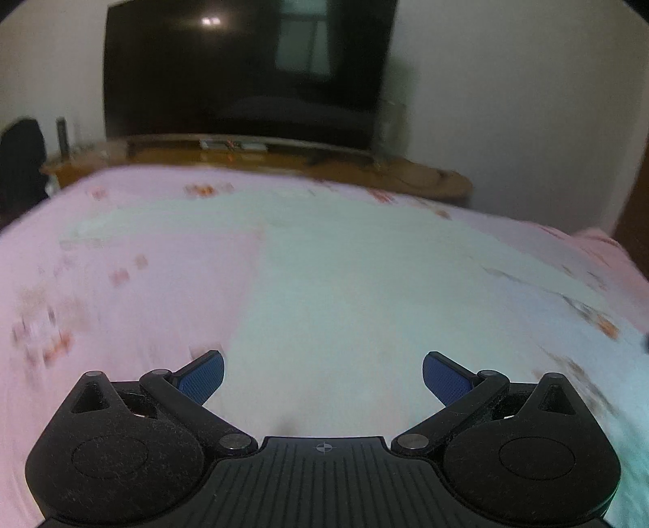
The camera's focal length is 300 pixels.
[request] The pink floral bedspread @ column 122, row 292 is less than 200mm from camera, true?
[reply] No.
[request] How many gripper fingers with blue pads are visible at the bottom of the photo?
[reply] Two gripper fingers
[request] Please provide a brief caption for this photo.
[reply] Gripper facing a softly patterned surface indoors
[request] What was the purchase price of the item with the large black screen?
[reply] The purchase price cannot be determined from the photo.
